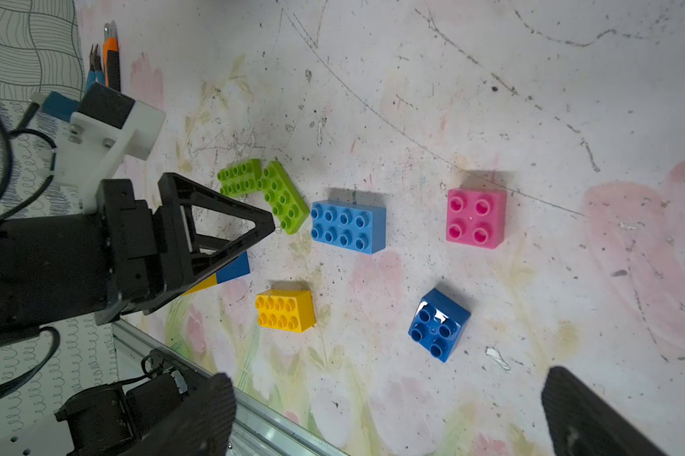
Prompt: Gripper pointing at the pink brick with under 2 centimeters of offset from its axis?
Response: no

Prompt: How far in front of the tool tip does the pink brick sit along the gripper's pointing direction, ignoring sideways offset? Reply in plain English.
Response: 11.2 centimeters.

